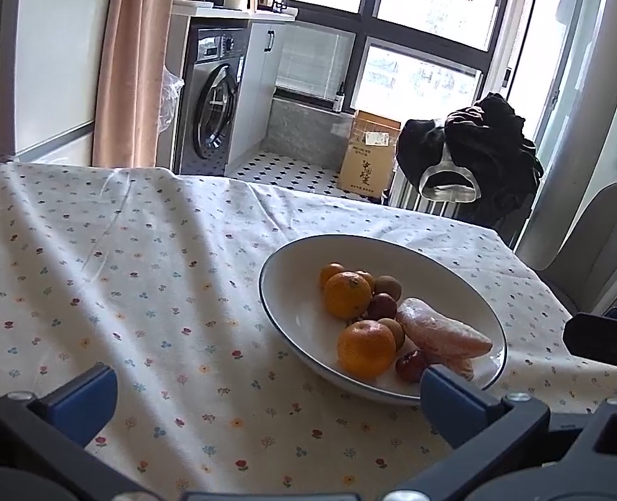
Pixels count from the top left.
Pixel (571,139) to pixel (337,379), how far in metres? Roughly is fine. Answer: 1.3 m.
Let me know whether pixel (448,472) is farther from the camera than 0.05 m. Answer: Yes.
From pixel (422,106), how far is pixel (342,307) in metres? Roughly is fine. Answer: 2.7 m.
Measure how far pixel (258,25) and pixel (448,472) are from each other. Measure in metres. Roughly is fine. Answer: 2.4 m.
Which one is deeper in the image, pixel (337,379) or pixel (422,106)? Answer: Pixel (422,106).
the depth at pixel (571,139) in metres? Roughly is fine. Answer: 1.2 m.
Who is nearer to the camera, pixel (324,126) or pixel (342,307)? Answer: Pixel (342,307).
